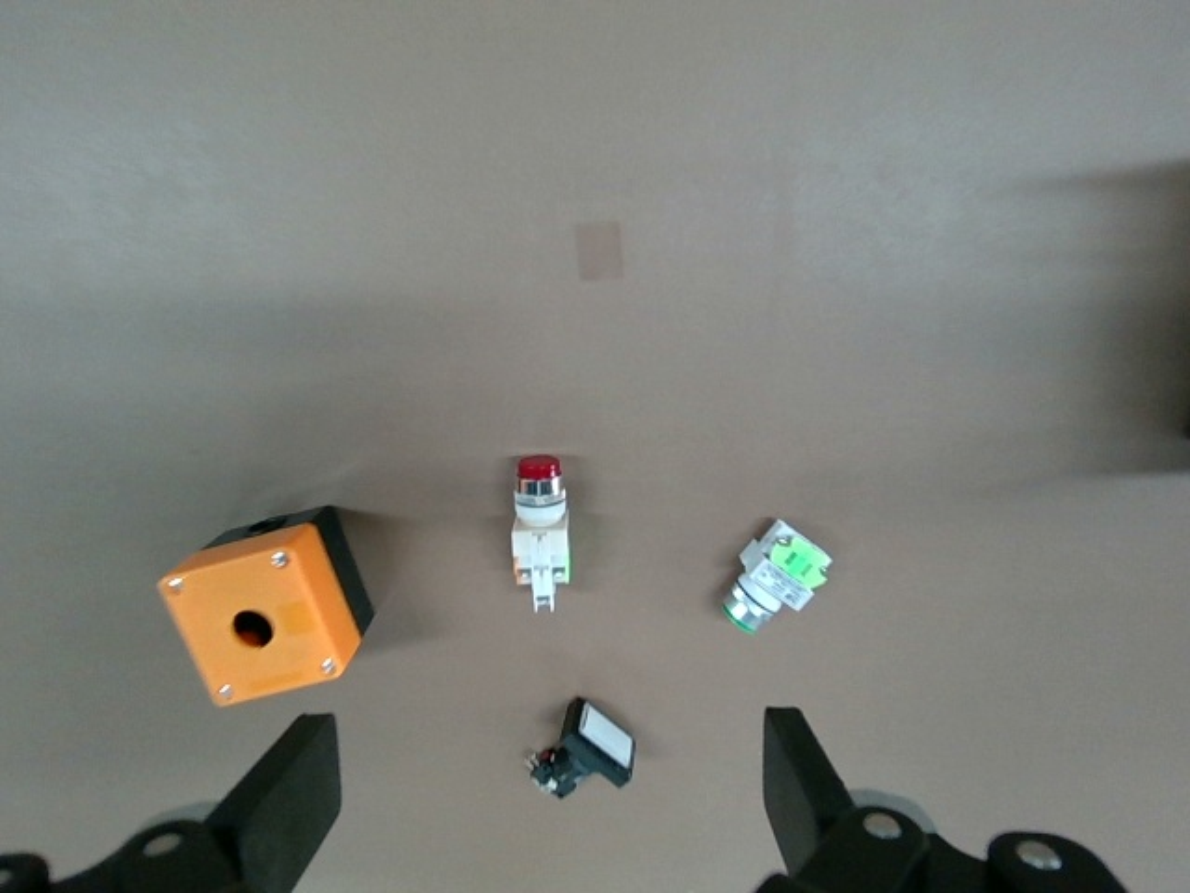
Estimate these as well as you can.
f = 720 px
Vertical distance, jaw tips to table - 10.0in.
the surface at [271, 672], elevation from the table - 2.4in.
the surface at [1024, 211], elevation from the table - 0.0in.
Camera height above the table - 15.6in.
